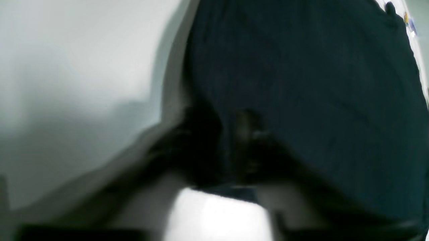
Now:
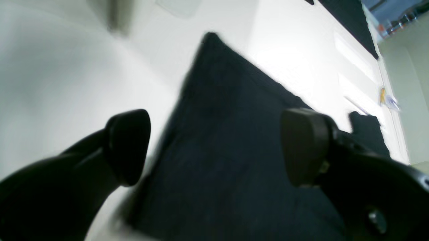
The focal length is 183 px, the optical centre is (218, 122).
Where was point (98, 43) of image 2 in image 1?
out of view
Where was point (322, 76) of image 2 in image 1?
out of view
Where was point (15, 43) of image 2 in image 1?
out of view
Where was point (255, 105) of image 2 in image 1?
out of view
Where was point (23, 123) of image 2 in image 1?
out of view
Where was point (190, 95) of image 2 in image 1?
out of view
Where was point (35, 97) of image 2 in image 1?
out of view
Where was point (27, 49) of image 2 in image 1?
out of view
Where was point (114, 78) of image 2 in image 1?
out of view
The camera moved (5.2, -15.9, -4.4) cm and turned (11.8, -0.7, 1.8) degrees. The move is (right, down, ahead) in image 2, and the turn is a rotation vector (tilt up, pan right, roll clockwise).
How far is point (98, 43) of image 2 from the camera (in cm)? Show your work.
In image 1: out of view, so can't triangulate
Depth ≈ 23.4 cm
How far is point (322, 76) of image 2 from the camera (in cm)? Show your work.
In image 1: out of view, so can't triangulate
Depth ≈ 56.4 cm
